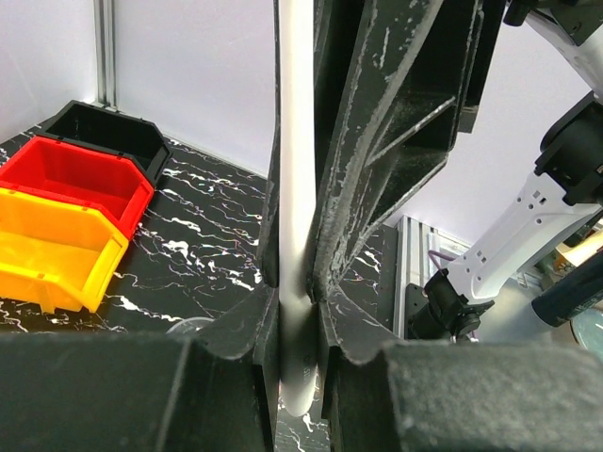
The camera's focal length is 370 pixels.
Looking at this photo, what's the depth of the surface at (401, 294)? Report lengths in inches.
approximately 26.5 in
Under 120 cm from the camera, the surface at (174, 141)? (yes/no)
yes
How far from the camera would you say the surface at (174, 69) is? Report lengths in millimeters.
approximately 762 mm
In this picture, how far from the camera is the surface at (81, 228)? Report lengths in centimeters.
approximately 50.2 cm
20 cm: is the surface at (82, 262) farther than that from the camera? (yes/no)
yes
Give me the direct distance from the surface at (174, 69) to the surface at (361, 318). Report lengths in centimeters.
approximately 81.0 cm
